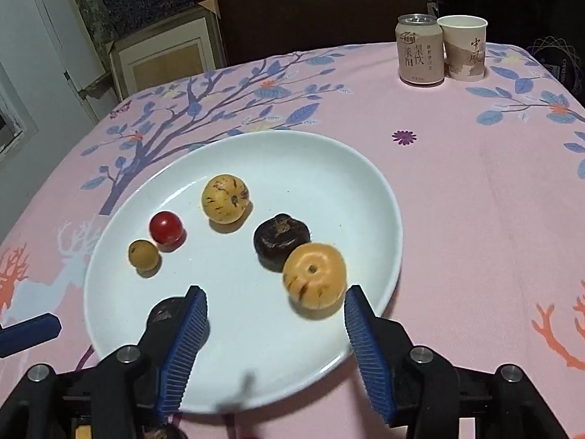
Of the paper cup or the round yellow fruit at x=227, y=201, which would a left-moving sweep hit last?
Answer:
the round yellow fruit
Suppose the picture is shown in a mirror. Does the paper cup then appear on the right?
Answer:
no
